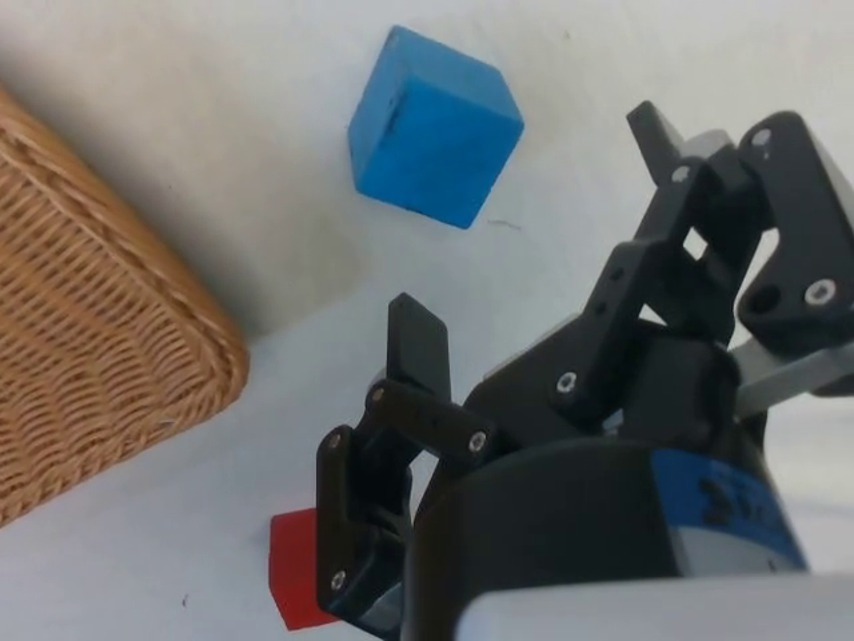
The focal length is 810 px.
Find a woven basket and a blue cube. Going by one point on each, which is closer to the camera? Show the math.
Woven basket: pixel (120, 353), depth ≈ 37.6 cm
Blue cube: pixel (437, 126), depth ≈ 29.1 cm
Compare the depths: 29.1 < 37.6
Answer: blue cube
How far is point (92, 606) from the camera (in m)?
0.53
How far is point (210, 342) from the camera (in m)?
0.32
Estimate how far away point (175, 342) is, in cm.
36.0
